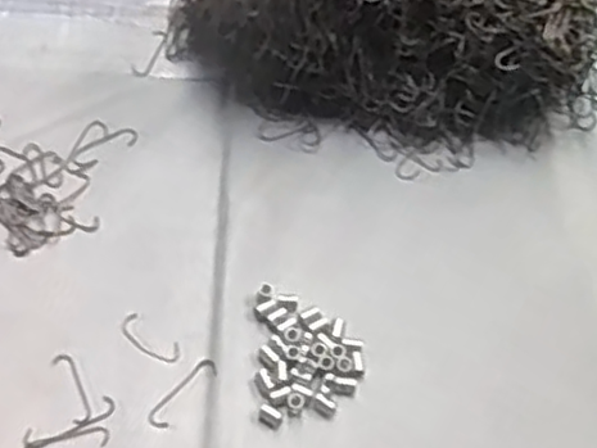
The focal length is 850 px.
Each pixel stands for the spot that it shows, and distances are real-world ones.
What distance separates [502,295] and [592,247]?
0.227 ft

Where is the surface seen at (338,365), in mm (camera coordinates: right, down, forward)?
(21, 76, 457)

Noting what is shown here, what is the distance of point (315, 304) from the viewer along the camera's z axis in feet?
1.569

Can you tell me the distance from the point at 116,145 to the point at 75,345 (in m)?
0.137

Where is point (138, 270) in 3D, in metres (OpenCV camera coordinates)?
(-0.093, 0.027, 0.489)

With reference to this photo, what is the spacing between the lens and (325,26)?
0.513 metres

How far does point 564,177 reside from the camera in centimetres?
54.7

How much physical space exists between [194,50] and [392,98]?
0.471ft

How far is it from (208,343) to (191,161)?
0.412ft

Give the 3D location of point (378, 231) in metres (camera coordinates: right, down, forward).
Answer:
(0.048, 0.005, 0.513)

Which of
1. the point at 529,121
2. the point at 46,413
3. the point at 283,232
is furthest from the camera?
the point at 529,121

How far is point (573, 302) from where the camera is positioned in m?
0.500

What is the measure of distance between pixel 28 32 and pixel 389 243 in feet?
0.947

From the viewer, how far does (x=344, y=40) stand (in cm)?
52.2

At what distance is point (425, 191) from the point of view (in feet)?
1.751

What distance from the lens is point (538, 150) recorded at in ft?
1.816

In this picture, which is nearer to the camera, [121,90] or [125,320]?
[125,320]

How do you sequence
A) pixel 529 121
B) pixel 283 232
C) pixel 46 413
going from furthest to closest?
pixel 529 121, pixel 283 232, pixel 46 413

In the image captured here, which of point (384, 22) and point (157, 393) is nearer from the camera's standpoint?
point (157, 393)

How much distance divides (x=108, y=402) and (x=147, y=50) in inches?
9.90

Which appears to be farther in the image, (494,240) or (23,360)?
(494,240)

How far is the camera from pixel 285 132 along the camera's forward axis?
0.549 m

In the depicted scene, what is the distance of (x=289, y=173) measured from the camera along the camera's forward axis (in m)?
0.530
